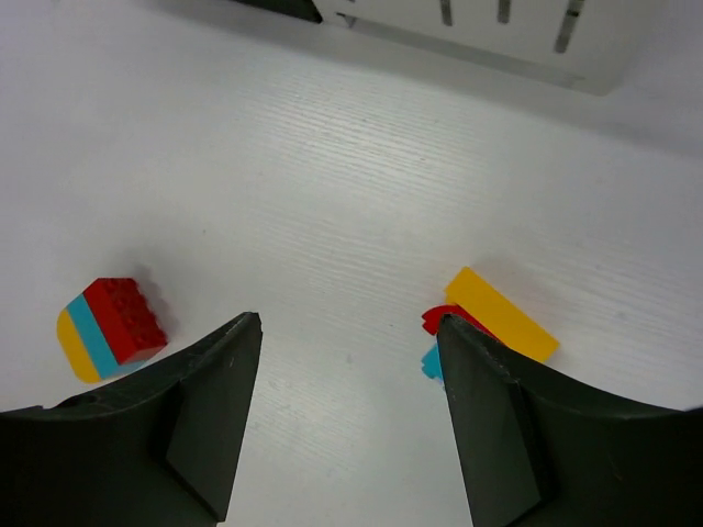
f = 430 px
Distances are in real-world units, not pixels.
distance between the spot at <544, 190> and the spot at <387, 204>: 9.5 centimeters
camera range to the spot at <591, 264>: 24.7 centimeters
distance from camera to the spot at <134, 430>: 6.6 centimeters
the spot at <544, 190> observed depth: 25.6 centimeters
